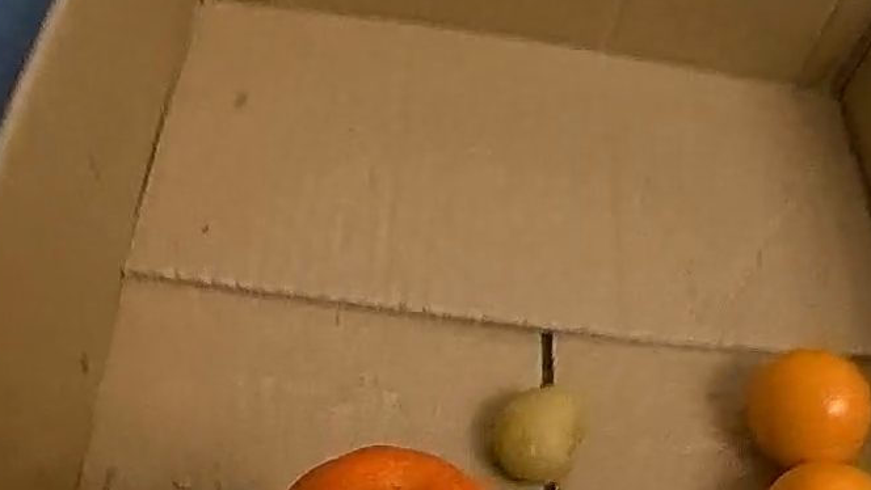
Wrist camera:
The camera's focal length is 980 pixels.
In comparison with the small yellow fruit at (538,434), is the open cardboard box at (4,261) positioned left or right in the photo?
Left.

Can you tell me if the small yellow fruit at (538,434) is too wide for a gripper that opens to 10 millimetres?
Yes.

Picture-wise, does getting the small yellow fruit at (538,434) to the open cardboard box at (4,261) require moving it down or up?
Up.

